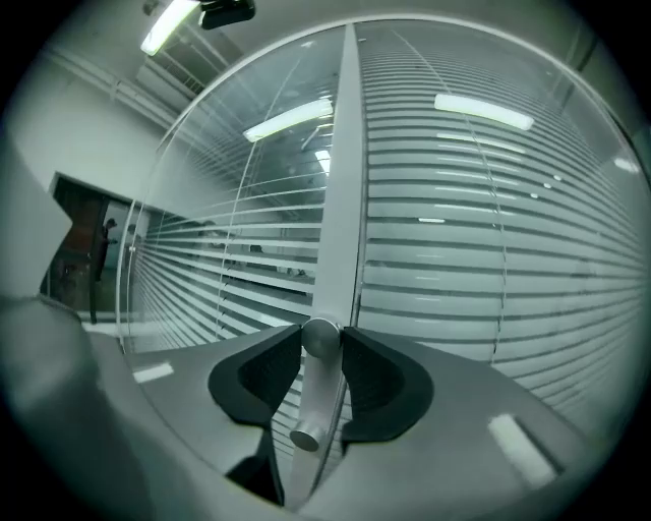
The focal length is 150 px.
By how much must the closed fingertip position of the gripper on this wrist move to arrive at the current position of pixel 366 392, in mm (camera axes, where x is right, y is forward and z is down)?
(32, -31, 32)

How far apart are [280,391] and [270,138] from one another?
1.079 feet

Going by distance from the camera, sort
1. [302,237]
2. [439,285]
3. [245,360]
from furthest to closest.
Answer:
[302,237] > [439,285] > [245,360]

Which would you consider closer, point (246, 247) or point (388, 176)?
point (388, 176)

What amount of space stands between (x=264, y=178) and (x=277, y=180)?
0.026 m

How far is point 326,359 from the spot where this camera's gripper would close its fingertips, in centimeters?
3.2

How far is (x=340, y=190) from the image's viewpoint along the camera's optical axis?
0.136 m

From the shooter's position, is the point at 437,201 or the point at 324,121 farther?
the point at 324,121

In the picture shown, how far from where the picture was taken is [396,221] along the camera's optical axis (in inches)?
4.94

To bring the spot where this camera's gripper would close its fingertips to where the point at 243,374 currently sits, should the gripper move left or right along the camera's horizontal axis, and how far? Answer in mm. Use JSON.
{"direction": "left", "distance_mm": 30}

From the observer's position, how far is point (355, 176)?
0.442ft

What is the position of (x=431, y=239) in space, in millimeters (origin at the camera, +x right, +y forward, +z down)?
(88, 113, -14)

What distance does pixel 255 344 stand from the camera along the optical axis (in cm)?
7.3

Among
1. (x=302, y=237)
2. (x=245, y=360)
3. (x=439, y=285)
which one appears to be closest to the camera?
(x=245, y=360)

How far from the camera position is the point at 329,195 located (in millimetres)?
137

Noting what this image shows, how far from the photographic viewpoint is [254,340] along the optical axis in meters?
0.079

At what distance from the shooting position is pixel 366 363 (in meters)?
0.079

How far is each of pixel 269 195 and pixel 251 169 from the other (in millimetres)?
78

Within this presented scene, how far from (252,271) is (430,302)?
197mm

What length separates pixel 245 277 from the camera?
190mm

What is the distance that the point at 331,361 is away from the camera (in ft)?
0.362

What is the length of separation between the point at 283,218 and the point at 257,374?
164 mm

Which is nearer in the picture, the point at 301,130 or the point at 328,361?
the point at 328,361

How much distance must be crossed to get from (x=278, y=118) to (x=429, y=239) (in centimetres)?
31.5

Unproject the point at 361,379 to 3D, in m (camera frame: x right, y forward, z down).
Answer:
(0.023, 0.083, 0.079)

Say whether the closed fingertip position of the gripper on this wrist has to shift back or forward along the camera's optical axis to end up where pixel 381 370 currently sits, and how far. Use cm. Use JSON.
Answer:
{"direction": "back", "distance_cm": 4.1}

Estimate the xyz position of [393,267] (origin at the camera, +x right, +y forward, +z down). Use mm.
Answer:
(55, 121, 8)
